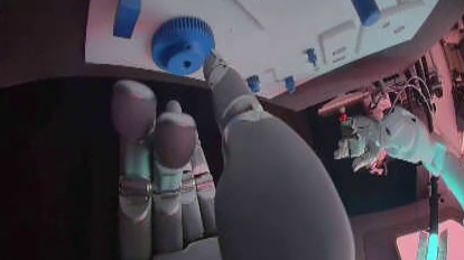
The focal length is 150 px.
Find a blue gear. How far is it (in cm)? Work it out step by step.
Location: (181, 46)
Opposite edges: (183, 17), (183, 74)
Apparent size = 74 - 17 = 57 px
Real size ≈ 4.4 cm
Depth = focal length * real size / apparent size = 150 * 4.4 / 57 = 11.6 cm
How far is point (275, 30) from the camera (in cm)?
14.1
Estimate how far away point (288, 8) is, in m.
0.11
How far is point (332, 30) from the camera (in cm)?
14.7
